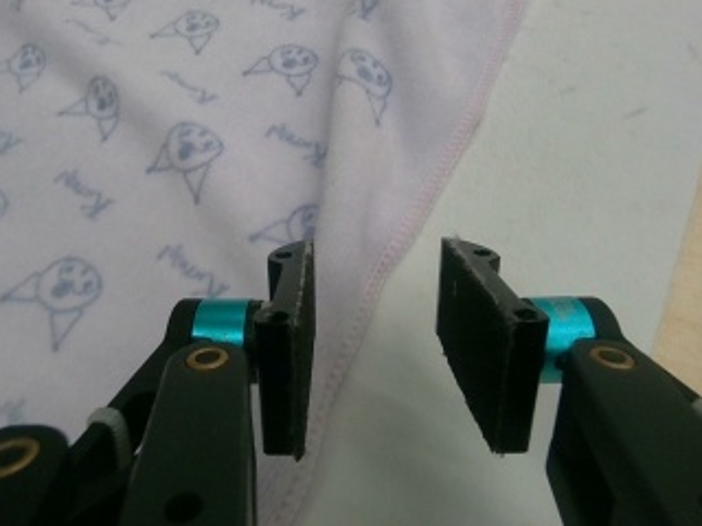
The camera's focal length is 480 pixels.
The surface at (53, 204) lies at roughly 13.5 centimeters from the camera.
Relative to the camera, the surface at (141, 150) sits at a depth of 15.2 centimeters.
From where the picture was taken, the surface at (492, 393) is about 7.7 centimeters away.
The surface at (371, 231) sits 11.9 centimeters from the camera.
